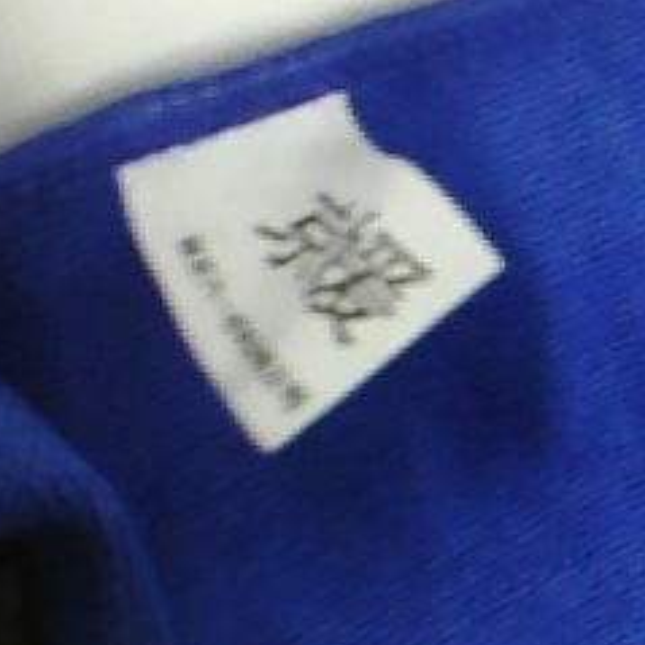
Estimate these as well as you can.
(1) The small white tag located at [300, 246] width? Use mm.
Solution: 25 mm
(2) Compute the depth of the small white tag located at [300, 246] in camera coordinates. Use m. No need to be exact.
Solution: 0.12 m
